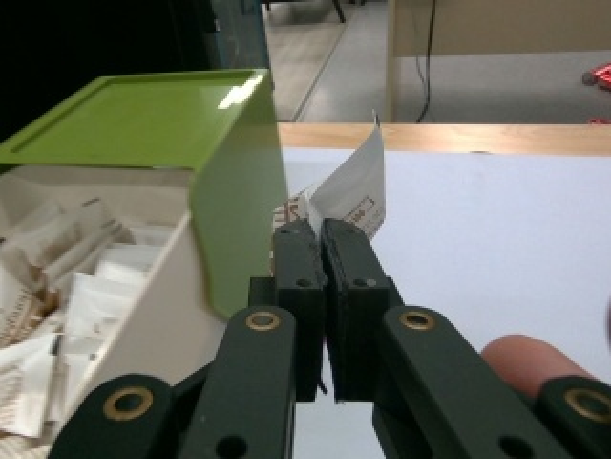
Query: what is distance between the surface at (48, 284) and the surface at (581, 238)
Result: 35cm
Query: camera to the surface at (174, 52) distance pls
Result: 136cm
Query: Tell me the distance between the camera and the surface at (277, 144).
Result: 30cm
